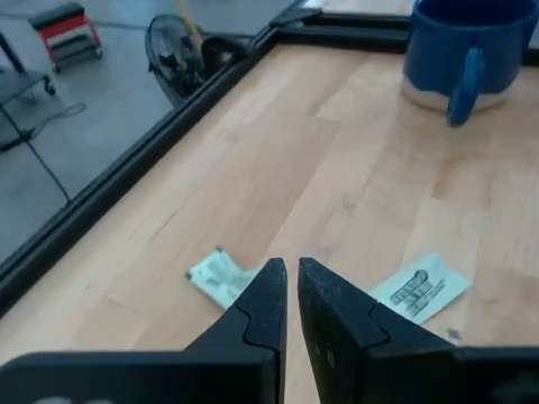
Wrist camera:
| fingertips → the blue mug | 29.8 centimeters |
